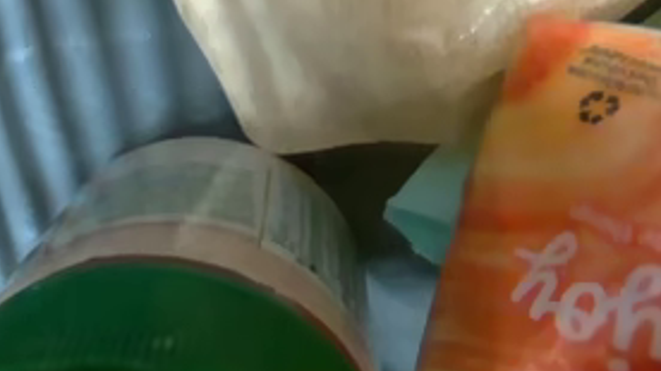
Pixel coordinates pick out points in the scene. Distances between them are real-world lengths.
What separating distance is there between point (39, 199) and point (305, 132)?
0.06m

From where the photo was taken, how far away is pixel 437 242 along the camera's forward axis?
0.453 ft

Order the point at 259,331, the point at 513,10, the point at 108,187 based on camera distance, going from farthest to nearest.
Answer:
the point at 108,187
the point at 513,10
the point at 259,331

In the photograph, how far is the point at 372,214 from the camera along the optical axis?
0.521 feet

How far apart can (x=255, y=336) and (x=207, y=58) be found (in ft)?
0.25

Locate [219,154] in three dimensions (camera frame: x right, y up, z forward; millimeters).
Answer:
(-21, 6, 146)

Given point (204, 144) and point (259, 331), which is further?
point (204, 144)

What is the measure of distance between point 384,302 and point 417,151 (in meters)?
0.04

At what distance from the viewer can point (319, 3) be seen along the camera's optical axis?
0.12 m

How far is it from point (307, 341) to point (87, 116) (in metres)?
0.08

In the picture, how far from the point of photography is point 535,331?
10.6 centimetres

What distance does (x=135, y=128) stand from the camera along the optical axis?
15.8cm

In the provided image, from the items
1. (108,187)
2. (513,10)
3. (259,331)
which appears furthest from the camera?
(108,187)

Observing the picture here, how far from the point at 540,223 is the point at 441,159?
0.04 m

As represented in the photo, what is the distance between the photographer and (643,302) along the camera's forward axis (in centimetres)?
9.8

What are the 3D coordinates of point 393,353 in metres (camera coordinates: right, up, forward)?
(0.013, -0.036, 0.172)

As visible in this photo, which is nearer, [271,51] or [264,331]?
[264,331]

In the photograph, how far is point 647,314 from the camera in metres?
0.10

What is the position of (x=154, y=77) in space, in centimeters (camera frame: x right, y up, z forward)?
(-3.6, 2.2, 15.5)

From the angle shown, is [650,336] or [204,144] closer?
[650,336]

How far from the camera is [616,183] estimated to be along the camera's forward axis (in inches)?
3.94

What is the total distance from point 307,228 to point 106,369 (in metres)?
0.06

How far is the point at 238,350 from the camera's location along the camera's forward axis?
8.8 cm
